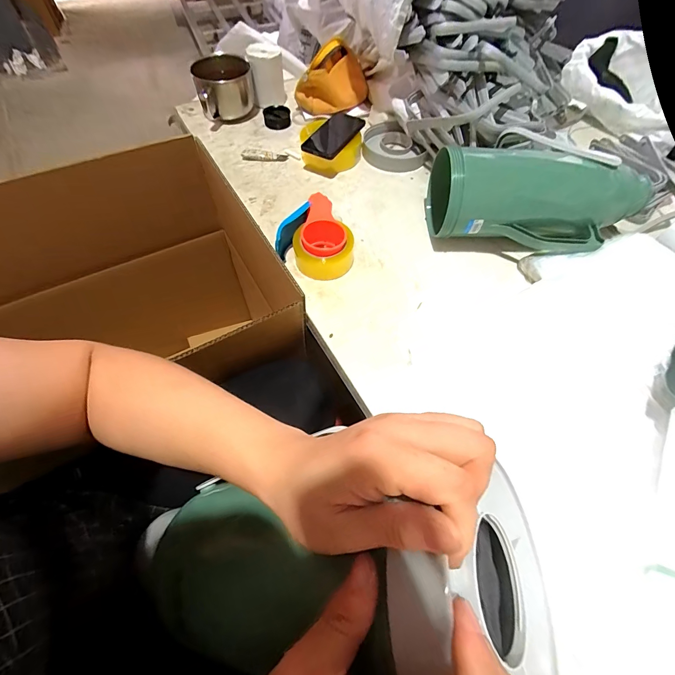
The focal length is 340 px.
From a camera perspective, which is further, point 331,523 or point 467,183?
point 467,183

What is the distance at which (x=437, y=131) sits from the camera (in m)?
0.709

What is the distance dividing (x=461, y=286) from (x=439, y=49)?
1.523 feet

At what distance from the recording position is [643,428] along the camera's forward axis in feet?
1.454

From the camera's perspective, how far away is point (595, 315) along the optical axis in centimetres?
53.1

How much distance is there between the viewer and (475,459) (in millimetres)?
169

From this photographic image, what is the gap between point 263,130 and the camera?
0.862 metres

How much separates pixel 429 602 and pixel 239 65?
1101mm

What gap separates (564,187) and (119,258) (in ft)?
3.444

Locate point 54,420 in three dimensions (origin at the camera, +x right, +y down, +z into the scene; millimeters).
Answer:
(-210, 62, 252)

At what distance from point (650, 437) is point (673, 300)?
226 millimetres

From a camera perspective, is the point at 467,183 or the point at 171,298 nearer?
the point at 467,183

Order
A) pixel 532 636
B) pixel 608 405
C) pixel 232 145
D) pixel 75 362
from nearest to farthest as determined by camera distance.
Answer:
pixel 532 636, pixel 75 362, pixel 608 405, pixel 232 145

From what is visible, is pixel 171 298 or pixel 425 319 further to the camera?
pixel 171 298

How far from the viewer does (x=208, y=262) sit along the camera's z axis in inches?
37.01

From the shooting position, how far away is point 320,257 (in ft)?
1.887

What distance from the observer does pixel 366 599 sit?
0.163 metres

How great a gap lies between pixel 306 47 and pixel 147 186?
91.6 centimetres

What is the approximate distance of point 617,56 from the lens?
3.186ft

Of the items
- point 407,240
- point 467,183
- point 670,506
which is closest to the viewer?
point 670,506

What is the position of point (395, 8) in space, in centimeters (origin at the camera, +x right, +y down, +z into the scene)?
(11.2, -63.3, 65.3)

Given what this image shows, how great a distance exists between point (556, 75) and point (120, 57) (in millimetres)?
2274

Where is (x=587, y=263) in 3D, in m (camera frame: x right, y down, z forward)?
(0.425, -0.126, 0.577)
